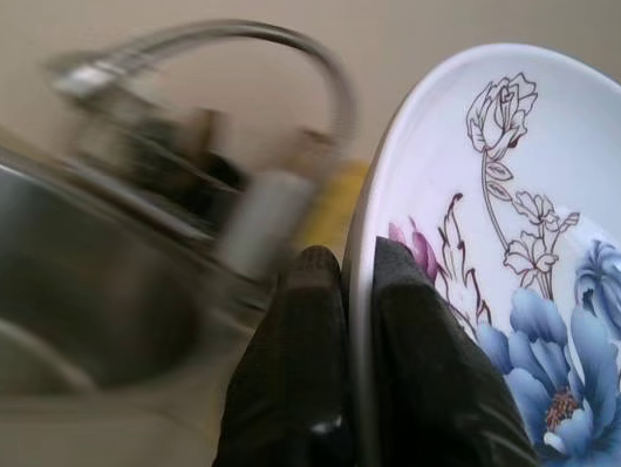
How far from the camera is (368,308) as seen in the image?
0.248 ft

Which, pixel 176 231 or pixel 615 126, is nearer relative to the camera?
pixel 615 126

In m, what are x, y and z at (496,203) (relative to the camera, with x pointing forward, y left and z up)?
(0.154, -0.060, 0.010)

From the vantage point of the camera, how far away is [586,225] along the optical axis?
17.1 cm

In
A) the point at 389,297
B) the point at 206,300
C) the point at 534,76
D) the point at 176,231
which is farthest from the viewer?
the point at 176,231

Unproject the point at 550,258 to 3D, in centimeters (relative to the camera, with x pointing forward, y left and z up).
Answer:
(16.0, -8.0, -0.8)

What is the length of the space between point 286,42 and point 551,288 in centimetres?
36.3

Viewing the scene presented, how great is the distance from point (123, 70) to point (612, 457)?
376 mm

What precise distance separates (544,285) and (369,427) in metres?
0.108

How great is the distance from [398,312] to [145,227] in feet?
1.757

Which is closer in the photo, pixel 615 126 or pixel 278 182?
pixel 615 126

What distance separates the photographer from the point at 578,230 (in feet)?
0.557

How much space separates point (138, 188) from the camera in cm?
57.4

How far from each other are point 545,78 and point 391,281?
112mm

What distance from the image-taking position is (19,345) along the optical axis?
0.484 m

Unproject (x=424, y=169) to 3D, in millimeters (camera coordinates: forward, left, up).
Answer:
(133, -32, 18)

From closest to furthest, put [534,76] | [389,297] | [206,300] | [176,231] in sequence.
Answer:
1. [389,297]
2. [534,76]
3. [206,300]
4. [176,231]

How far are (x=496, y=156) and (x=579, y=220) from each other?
0.144 feet

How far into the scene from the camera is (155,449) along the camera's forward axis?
223mm

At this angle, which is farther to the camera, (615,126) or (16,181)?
(16,181)

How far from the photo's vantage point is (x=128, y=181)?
575 millimetres

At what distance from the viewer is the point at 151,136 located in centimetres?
57.4

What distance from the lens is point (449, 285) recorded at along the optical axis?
0.129 m
